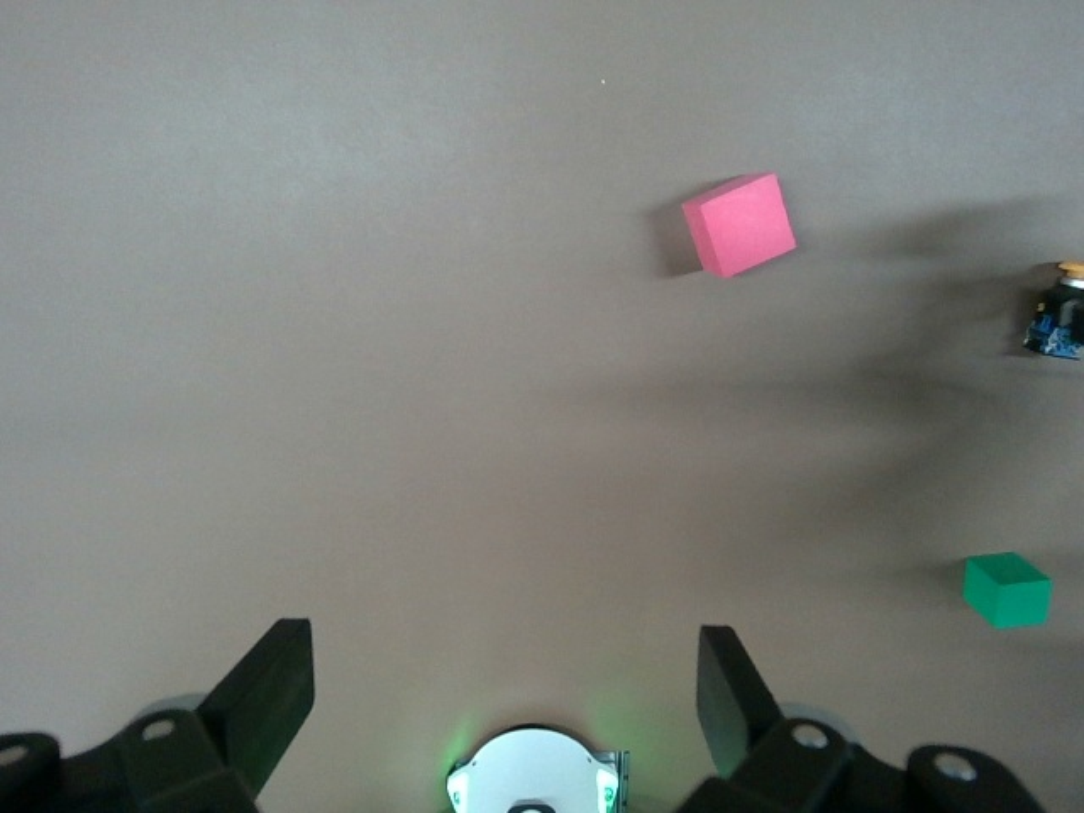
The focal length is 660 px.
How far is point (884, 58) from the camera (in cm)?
50.9
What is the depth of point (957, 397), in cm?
60.3
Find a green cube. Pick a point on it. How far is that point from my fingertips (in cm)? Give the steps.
Where the fingertips would meet: pixel (506, 662), depth: about 16.4 cm
Green cube: pixel (1006, 588), depth: about 61.2 cm
Ahead = object depth - fingertip depth = 61.2 - 16.4 = 44.8 cm
Right of the fingertips: about 44.3 cm
Down from the fingertips: about 10.2 cm
Total distance = sqrt(ahead^2 + right^2 + down^2) = sqrt(44.8^2 + 44.3^2 + 10.2^2) = 63.8 cm
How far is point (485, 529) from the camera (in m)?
0.63
